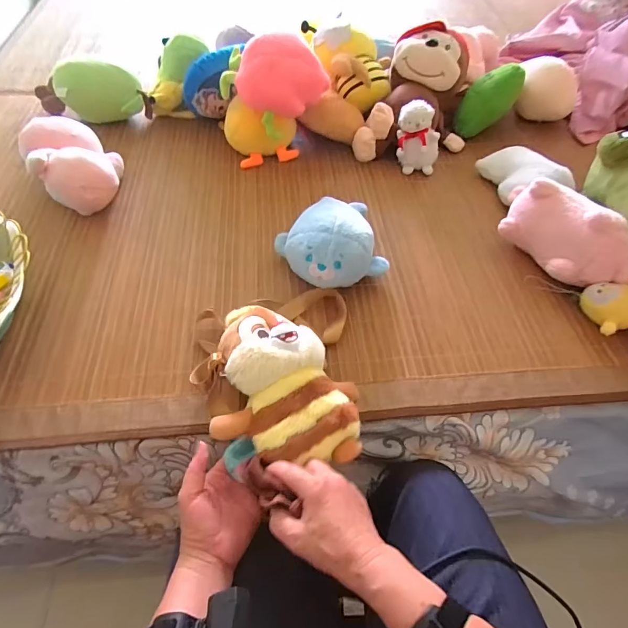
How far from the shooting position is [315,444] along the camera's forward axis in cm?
46.0

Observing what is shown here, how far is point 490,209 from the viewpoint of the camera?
2.641ft

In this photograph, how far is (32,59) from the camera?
106.9 centimetres

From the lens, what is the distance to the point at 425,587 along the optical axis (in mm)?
345

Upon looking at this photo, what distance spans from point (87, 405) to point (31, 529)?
0.641 feet

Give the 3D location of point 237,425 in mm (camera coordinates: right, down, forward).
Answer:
(-87, 128, 467)

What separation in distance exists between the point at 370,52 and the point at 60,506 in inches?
41.17

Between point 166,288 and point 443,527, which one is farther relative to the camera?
point 166,288

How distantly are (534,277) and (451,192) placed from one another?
250 millimetres

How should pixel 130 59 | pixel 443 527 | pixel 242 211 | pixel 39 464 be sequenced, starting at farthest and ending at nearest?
pixel 130 59 > pixel 242 211 > pixel 39 464 > pixel 443 527

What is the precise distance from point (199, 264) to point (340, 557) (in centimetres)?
49.4

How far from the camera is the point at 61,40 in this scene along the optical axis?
3.862 ft

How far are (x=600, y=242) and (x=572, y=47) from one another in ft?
2.49

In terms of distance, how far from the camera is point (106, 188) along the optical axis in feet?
2.34

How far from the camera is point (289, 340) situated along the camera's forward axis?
499mm

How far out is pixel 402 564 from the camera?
0.36m

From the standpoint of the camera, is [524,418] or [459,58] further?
[459,58]

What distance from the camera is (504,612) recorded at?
39.6 centimetres

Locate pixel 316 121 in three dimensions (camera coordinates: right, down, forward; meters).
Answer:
(0.006, -0.411, 0.872)

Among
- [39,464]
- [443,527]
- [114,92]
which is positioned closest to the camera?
[443,527]

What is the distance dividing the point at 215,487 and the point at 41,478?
0.25 meters

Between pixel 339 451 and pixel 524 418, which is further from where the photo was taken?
pixel 524 418

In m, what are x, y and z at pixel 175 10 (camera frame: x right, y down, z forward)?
(-0.470, -1.033, 1.390)
